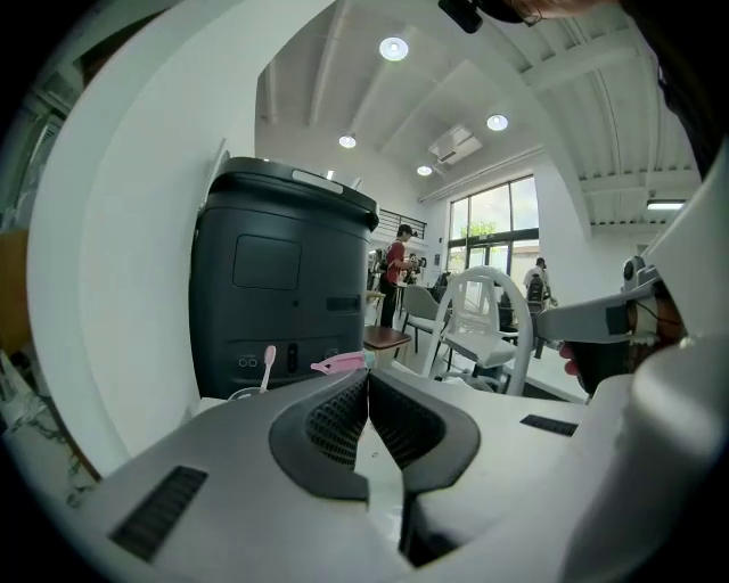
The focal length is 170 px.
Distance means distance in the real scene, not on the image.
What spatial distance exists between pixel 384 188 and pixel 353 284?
6.640 metres

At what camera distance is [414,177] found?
6177 millimetres

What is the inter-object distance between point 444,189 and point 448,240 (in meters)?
1.959

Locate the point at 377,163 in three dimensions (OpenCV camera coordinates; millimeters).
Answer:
(487, -4644, 5509)

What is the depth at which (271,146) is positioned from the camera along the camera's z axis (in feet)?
13.305

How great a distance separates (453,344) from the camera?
3.702ft

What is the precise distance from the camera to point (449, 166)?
5185 millimetres

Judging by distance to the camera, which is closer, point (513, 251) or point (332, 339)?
point (332, 339)

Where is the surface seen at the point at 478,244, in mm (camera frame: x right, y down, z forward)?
(3871, -1523, 5102)

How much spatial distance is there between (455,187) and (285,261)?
23.116 ft

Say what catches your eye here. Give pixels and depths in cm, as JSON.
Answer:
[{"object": "pink toothbrush", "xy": [268, 368], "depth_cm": 26.9}]

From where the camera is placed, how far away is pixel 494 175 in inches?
158.81

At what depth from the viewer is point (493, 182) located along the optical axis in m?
4.182

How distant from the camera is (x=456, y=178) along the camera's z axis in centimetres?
501.7

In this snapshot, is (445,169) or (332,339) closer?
(332,339)

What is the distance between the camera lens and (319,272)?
46.4 centimetres

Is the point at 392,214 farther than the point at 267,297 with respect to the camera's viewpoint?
Yes

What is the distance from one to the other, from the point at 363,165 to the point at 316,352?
6.754 meters
